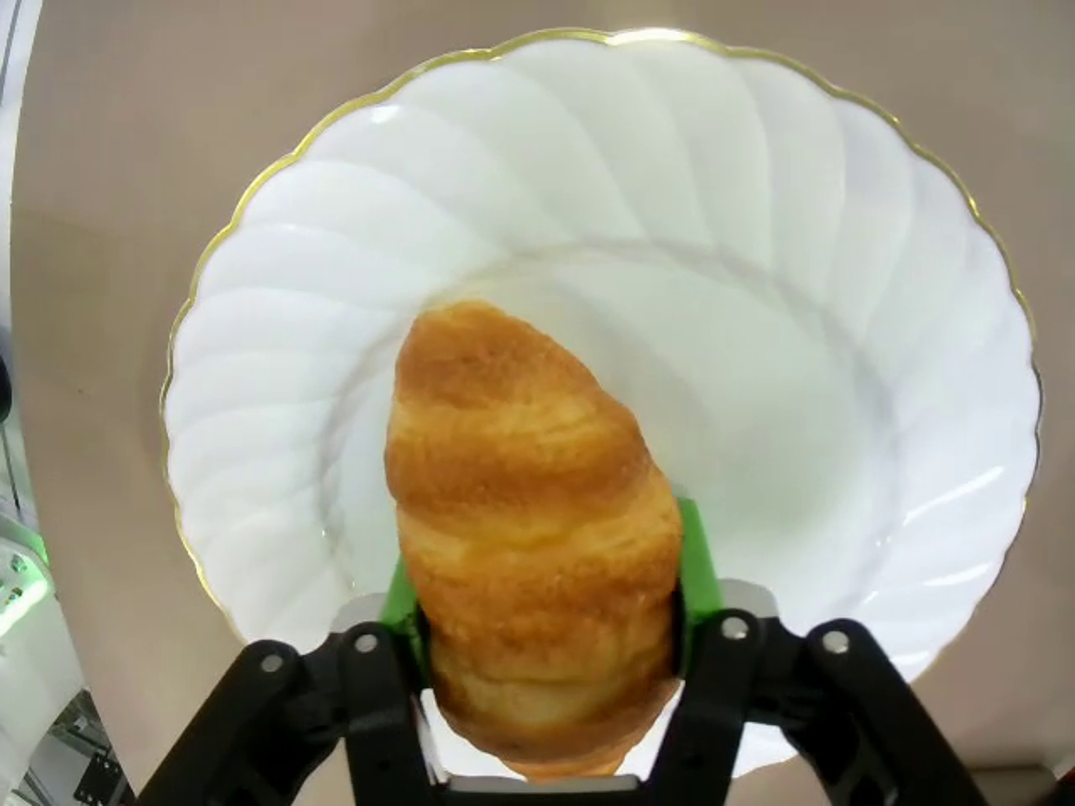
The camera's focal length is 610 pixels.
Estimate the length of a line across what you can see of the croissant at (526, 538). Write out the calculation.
True size ≈ 5.3 cm
Edge pixels: (401, 556), (680, 516)
Size in pixels = √((680 − 401)² + (556 − 516)²) = 282 px
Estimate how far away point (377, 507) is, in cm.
13.9
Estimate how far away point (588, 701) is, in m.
0.102
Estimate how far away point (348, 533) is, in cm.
14.2
